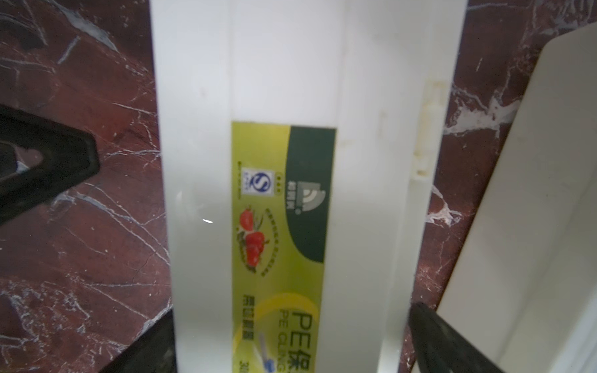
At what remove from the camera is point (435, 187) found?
0.165 m

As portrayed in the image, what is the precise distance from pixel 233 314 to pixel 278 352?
0.067 feet

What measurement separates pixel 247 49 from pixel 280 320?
0.077 meters

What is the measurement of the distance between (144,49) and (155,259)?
0.137 meters

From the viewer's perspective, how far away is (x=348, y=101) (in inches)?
2.37

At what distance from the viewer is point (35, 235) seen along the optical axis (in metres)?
0.166

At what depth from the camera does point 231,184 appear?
0.066 metres

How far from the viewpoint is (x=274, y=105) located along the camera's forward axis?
0.199 ft

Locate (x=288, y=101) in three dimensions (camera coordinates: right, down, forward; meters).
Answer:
(-0.003, -0.021, 0.060)

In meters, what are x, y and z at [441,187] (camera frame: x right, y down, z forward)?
(0.105, 0.001, 0.165)

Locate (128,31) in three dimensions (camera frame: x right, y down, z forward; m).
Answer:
(-0.107, -0.091, 0.140)

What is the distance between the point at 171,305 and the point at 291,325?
0.497 feet

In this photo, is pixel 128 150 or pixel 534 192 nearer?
pixel 534 192

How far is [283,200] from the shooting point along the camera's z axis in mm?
67

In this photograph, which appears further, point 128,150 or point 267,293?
point 128,150

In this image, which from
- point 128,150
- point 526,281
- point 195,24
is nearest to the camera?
point 195,24

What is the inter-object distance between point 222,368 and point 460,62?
0.204m

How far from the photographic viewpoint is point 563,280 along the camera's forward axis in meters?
0.107

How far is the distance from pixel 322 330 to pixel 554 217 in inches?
5.38

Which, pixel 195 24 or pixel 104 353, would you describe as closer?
pixel 195 24

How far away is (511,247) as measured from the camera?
0.135 meters

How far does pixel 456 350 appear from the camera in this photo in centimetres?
6.8

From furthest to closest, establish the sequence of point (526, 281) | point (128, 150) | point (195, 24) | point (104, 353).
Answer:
point (104, 353), point (128, 150), point (526, 281), point (195, 24)
